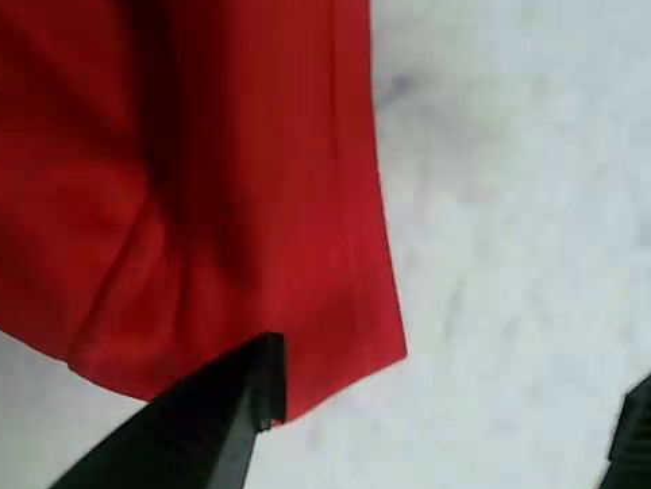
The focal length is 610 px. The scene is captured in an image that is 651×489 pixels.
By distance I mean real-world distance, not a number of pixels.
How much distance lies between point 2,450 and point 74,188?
0.258 ft

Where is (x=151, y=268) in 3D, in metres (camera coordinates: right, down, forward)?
(-0.047, 0.006, 0.163)

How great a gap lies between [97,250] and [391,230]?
8.0cm

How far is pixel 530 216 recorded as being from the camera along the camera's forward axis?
174 mm

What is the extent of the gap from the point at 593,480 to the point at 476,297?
0.230 ft

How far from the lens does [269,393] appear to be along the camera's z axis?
0.123 meters

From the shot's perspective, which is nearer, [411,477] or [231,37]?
[231,37]

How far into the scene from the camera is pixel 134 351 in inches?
6.50

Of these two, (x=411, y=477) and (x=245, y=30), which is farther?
(x=411, y=477)

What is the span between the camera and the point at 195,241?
16.0cm

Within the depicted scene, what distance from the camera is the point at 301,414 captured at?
0.173 meters

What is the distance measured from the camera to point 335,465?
7.09 inches

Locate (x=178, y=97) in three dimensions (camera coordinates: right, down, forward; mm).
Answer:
(-36, -36, 153)

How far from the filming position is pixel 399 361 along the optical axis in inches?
6.93

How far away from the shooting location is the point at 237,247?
0.157 meters

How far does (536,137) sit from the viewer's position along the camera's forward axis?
17.2 cm

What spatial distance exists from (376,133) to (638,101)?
0.074 meters

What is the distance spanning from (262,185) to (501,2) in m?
0.081

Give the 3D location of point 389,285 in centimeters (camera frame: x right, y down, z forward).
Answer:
(1.8, 1.2, 17.1)

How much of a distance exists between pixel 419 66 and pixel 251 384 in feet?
0.323
